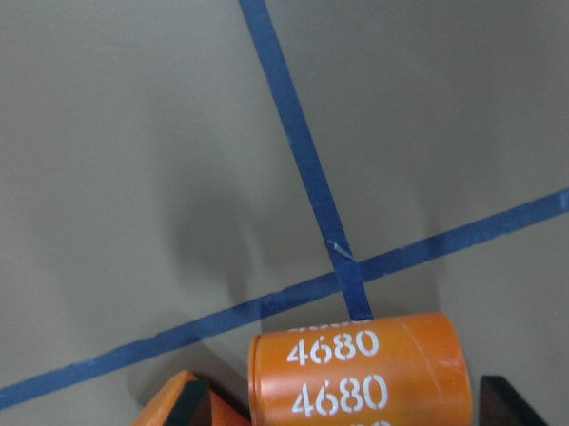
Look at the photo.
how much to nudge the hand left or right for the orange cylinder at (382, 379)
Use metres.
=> 0.015 right
